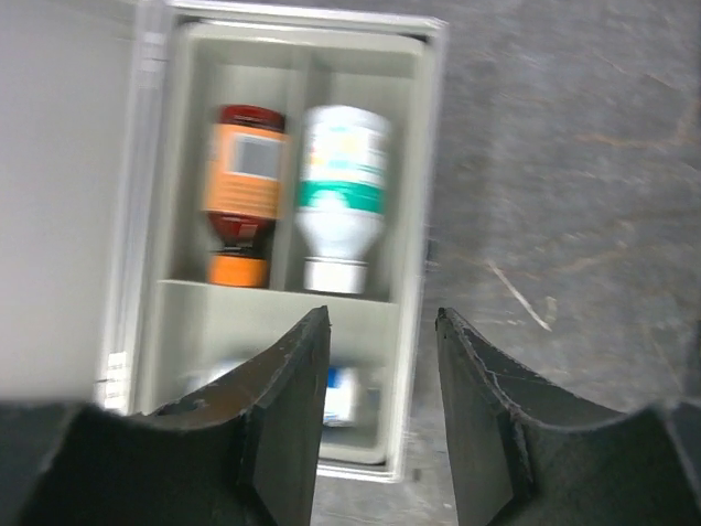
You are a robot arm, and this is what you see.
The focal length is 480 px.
Question: Give the horizontal offset in the image from the fingertips to the small bottle at pixel 340,214. Report lengths in centimeters.
Answer: left 2.4 cm

